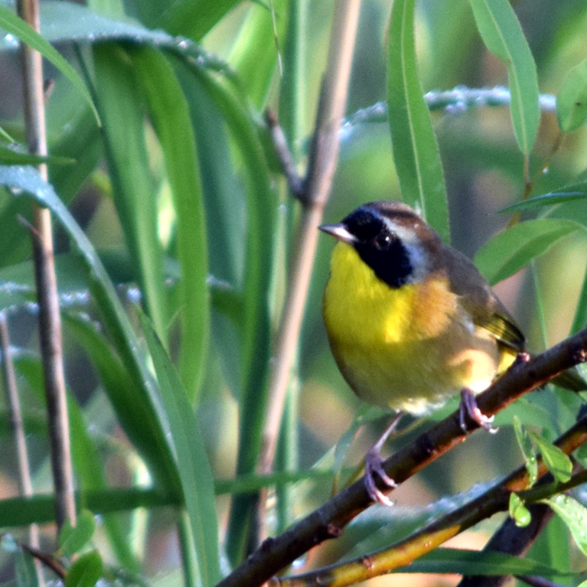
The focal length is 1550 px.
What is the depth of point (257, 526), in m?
0.44
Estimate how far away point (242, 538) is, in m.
0.45
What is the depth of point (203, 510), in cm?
36.2
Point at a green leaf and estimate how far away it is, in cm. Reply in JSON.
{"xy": [184, 207], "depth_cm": 43.4}
